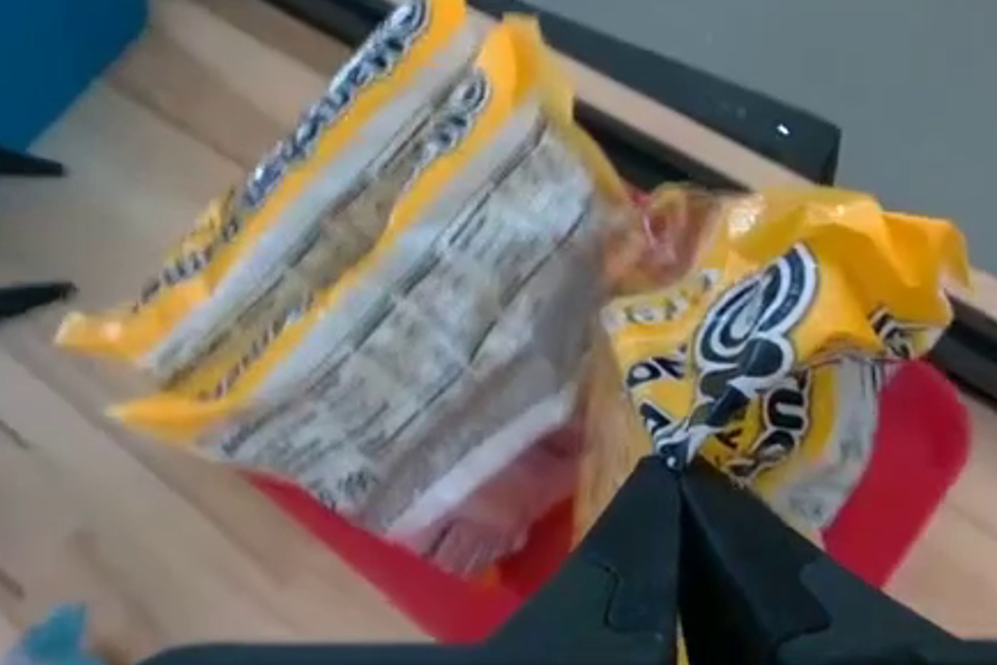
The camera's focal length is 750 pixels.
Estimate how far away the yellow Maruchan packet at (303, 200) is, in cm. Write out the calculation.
Real span ≈ 10.6 cm
Edges: (133, 363), (476, 35)
Span in the image = √((476 - 133)² + (363 - 35)²) = 475 px
Depth = focal length × real span / span in the image = 750 × 10.6 / 475 = 16.7 cm
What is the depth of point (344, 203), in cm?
16.1
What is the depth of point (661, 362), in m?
0.10
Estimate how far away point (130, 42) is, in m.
0.33
